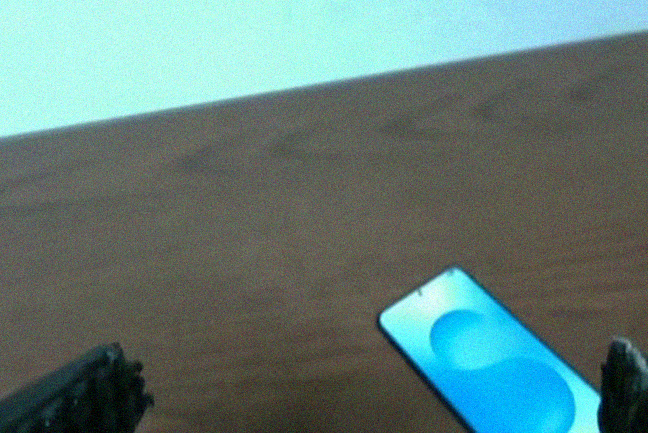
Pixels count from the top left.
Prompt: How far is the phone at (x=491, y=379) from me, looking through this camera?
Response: about 34.0cm

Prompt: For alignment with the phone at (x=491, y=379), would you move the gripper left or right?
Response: right

